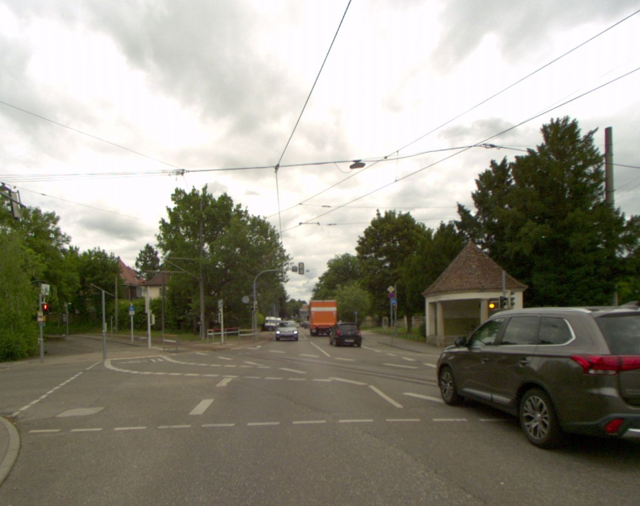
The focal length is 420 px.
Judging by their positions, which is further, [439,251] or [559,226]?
[439,251]

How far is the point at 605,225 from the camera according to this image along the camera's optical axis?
890 inches

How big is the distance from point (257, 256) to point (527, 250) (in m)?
19.8

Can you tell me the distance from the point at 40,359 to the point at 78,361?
173cm

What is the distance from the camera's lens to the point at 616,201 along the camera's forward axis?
23.9 meters

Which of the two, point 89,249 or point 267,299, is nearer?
point 89,249

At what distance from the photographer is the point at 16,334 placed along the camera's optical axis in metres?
20.2

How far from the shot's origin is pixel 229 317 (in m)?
44.5

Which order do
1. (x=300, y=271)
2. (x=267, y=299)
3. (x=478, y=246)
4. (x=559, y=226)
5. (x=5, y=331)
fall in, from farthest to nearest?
1. (x=267, y=299)
2. (x=300, y=271)
3. (x=478, y=246)
4. (x=559, y=226)
5. (x=5, y=331)

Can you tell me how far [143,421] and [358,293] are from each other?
58.4 meters

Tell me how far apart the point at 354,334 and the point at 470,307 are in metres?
7.56

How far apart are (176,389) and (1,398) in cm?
471

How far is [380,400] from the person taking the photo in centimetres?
851

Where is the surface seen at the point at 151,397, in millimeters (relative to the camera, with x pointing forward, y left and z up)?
(9184, 4040, -3403)

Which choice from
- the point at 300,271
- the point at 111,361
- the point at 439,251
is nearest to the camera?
the point at 111,361

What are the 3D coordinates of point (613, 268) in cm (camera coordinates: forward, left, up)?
(2261, -1475, -96)

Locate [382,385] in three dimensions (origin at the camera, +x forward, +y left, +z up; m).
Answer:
(10.54, -1.58, -3.44)

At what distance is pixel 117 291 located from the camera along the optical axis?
2456 inches

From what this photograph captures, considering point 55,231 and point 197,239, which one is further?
point 55,231

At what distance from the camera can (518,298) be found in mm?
23022

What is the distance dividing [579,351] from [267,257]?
35.0 metres

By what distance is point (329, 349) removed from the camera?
946 inches

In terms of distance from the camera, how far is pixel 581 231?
22.1 m
